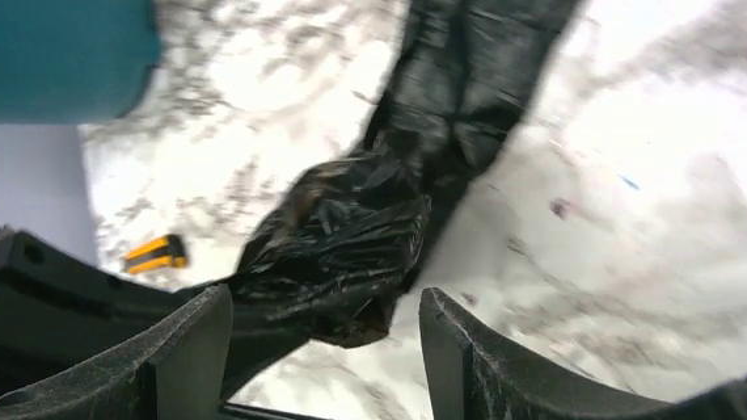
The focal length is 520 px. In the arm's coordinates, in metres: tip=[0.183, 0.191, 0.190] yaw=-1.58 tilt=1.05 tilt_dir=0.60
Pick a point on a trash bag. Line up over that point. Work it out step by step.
Trash bag: pixel (329, 263)
Where the gripper would land: (569, 249)
Gap right in the image ≈ -0.061 m
Gap up in the image ≈ 0.000 m
Image right, in the arm's axes = (cos(yaw), sin(yaw)) = (cos(-1.58), sin(-1.58)) = (-0.009, -1.000)
Image up, in the arm's axes = (-sin(yaw), cos(yaw)) = (1.000, -0.009)
Move = gap right · image right + gap up · image up = -0.061 · (-0.009, -1.000) + 0.000 · (1.000, -0.009) = (0.001, 0.061) m
New position = tip + move = (0.183, 0.191) + (0.001, 0.061) = (0.184, 0.252) m
Distance to move = √(0.001² + 0.061²) = 0.061 m
Lined up before moving (within 0.02 m)? 0.061 ≥ 0.02, so no
